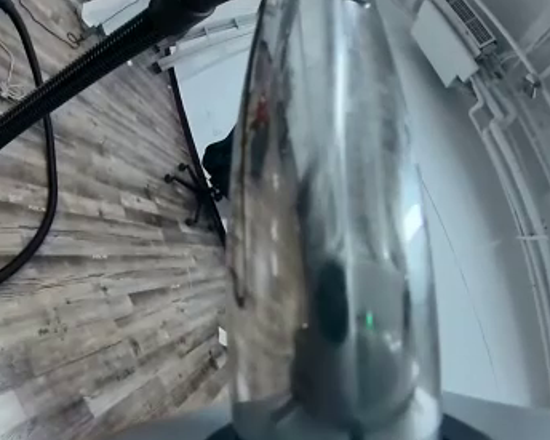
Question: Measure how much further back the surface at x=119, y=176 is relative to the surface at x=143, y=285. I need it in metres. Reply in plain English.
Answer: The range offset of the surface at x=119, y=176 beyond the surface at x=143, y=285 is 0.20 m.

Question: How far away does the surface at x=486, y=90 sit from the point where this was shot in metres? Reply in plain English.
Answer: The depth at the surface at x=486, y=90 is 1.61 m.

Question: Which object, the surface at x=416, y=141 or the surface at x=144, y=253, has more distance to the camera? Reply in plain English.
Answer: Of the surface at x=416, y=141 and the surface at x=144, y=253, the one sitting further away is the surface at x=416, y=141.

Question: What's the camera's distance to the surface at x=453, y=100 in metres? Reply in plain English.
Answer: The surface at x=453, y=100 lies at roughly 2.19 m from the camera.

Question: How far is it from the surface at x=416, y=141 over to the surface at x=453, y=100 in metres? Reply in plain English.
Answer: The distance from the surface at x=416, y=141 to the surface at x=453, y=100 is 0.76 m.

